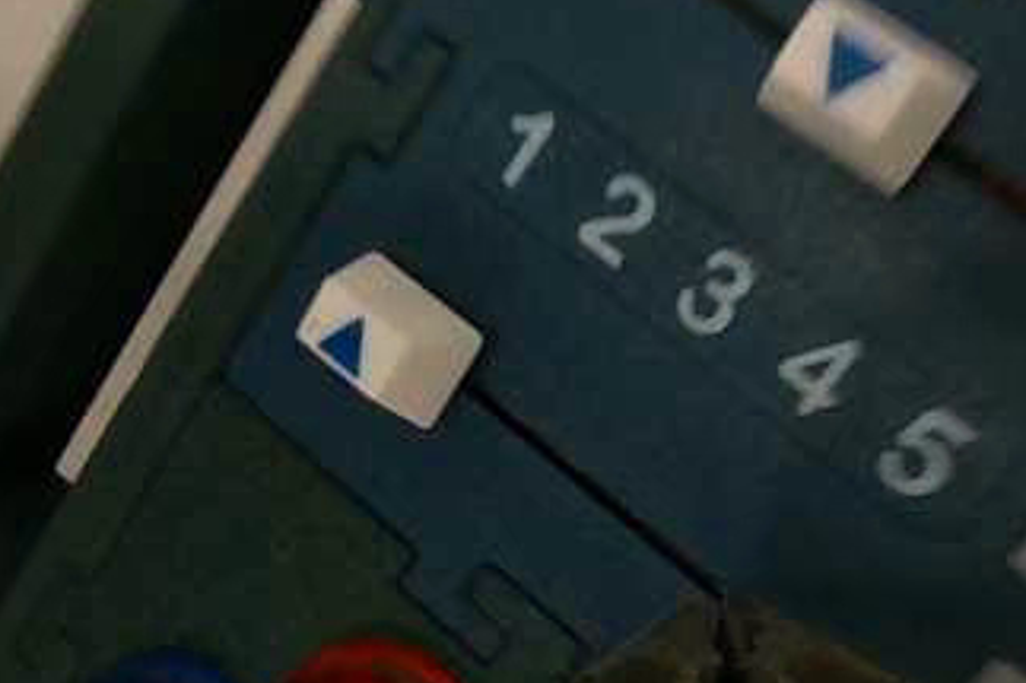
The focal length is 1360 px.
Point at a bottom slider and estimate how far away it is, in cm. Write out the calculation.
Location: (392, 341)
Endpoints: (320, 282), (456, 393)
Size in the image = √((456 − 320)² + (393 − 282)²) = 176 px
Real size ≈ 2.0 cm
Distance = focal length × real size / size in the image = 1360 × 2.0 / 176 = 15.5 cm
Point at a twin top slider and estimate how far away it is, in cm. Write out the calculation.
Location: (865, 90)
Endpoints: (791, 35), (939, 139)
Size in the image = √((939 − 791)² + (139 − 35)²) = 181 px
Real size ≈ 1.9 cm
Distance = focal length × real size / size in the image = 1360 × 1.9 / 181 = 14.3 cm
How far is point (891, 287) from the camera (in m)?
0.149
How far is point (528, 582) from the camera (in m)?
0.167
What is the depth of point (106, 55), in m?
0.182
